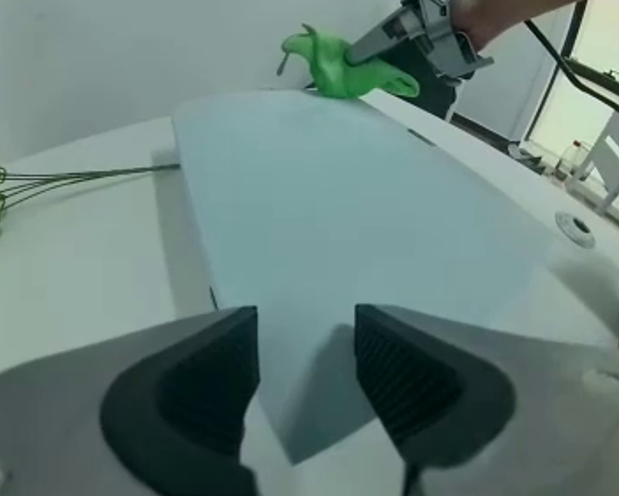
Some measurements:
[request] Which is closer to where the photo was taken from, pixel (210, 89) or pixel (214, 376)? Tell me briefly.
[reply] Pixel (214, 376).
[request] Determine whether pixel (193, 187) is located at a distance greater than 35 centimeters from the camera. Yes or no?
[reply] No
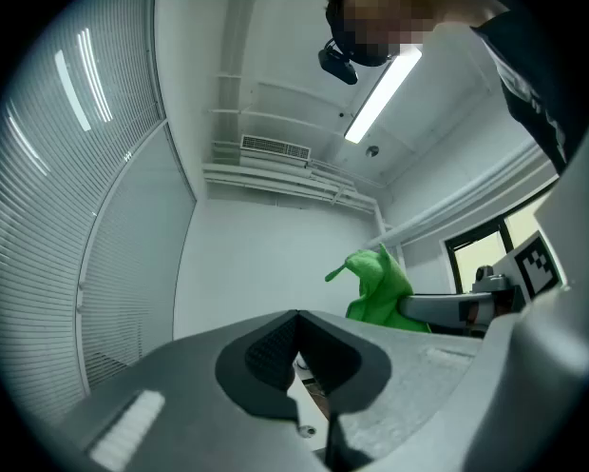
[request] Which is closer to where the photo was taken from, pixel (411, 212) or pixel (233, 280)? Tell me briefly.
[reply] Pixel (233, 280).
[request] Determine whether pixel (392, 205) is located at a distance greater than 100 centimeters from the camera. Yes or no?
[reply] Yes
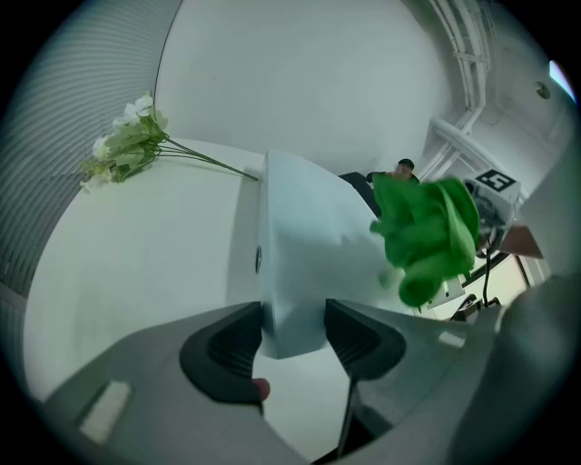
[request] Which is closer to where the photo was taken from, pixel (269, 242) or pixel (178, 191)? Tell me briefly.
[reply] Pixel (269, 242).
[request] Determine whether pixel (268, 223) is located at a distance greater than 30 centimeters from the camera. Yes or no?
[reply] No
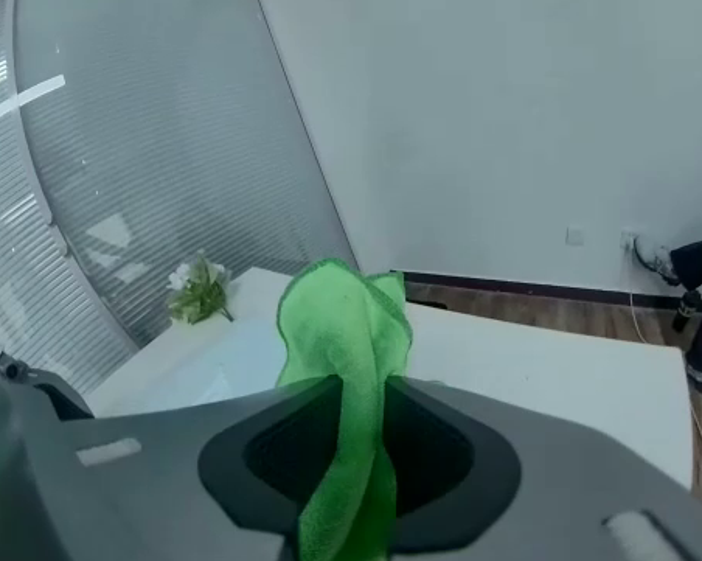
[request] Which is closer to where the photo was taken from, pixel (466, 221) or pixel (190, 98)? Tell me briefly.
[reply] Pixel (190, 98).
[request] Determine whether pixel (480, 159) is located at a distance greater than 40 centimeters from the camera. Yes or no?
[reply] Yes
